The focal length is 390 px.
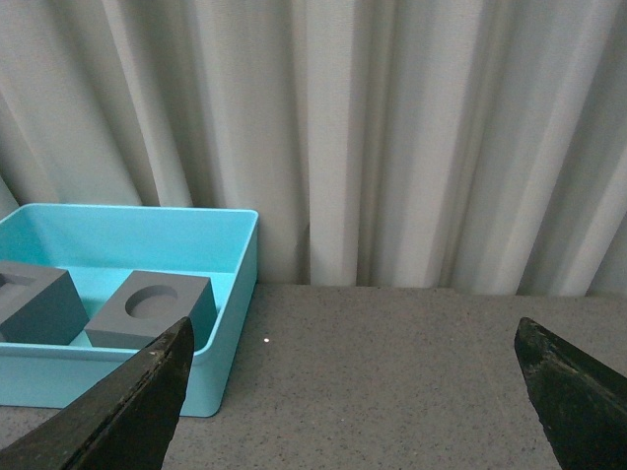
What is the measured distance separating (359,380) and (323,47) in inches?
13.51

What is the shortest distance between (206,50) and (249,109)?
0.073 metres

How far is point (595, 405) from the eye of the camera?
2.83 inches

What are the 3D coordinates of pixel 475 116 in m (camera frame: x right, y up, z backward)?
(0.191, 0.139, -0.461)

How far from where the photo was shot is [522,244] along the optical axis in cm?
50.3

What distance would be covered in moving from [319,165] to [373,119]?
0.278ft

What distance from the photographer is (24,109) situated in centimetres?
43.3

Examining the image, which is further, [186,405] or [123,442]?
[186,405]

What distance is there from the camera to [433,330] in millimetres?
475

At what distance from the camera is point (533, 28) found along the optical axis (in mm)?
402

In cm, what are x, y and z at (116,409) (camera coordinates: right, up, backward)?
(-3.5, -3.1, -6.9)

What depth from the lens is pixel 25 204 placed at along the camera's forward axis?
1.739 ft

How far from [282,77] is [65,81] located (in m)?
0.232

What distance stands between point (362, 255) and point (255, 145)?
0.732ft

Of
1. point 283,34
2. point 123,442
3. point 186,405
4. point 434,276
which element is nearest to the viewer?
point 123,442

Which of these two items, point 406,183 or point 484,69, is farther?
point 406,183

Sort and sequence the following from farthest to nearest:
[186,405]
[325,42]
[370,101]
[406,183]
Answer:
[406,183]
[370,101]
[325,42]
[186,405]

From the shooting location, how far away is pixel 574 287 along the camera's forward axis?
21.07 inches

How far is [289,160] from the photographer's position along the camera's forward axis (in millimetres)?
495

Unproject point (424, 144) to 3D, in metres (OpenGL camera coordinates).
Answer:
(0.127, 0.104, -0.451)

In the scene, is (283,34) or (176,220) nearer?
(283,34)

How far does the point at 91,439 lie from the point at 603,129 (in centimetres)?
56.2

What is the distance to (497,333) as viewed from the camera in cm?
47.0
